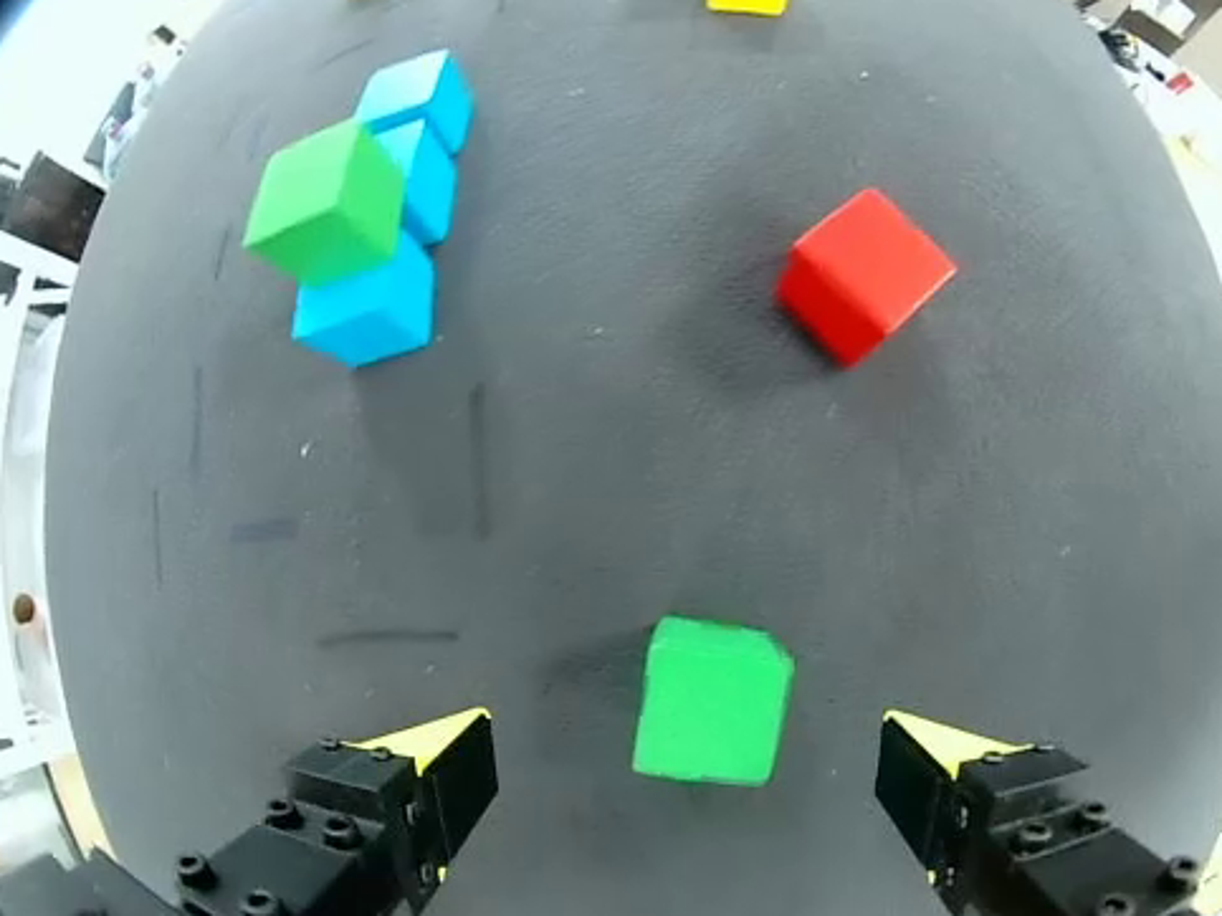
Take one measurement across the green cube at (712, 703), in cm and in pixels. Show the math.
True size ≈ 3.0 cm
Edges: (643, 692), (783, 715)
Size in the image = √((783 − 643)² + (715 − 692)²) = 142 px
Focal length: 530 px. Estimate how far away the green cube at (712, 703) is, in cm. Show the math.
Depth = focal length × true size / size in the image = 530 × 3.0 / 142 = 11.2 cm
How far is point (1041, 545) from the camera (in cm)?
13.7
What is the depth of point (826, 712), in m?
0.14
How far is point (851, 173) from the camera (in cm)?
13.8
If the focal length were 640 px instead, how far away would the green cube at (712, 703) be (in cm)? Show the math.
Depth = focal length × true size / size in the image = 640 × 3.0 / 142 = 13.5 cm
